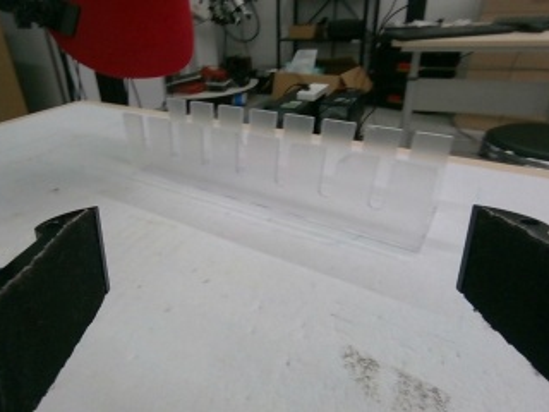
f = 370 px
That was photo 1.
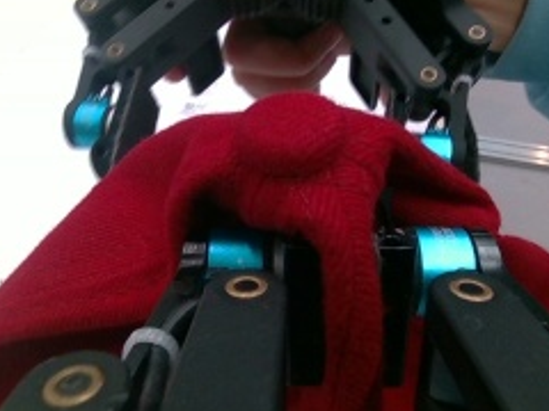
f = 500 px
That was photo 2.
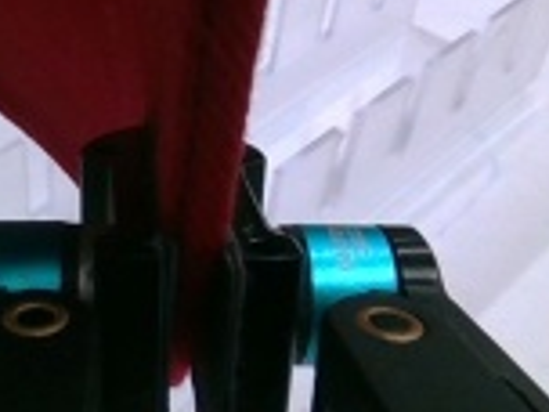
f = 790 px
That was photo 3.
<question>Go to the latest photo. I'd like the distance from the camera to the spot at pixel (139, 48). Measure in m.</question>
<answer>Roughly 0.09 m</answer>
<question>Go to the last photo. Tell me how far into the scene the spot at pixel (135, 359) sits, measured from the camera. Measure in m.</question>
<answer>Roughly 0.08 m</answer>
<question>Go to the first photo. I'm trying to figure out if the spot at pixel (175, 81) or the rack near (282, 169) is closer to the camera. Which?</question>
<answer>The rack near (282, 169)</answer>
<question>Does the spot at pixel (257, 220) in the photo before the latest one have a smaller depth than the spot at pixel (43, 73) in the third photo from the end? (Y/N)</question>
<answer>Y</answer>
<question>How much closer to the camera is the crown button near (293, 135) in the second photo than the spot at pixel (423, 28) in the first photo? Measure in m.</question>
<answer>1.38 m</answer>
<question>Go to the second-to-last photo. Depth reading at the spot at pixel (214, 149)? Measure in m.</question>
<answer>Roughly 0.09 m</answer>
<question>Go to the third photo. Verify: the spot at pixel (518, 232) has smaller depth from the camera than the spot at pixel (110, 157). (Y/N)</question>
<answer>N</answer>
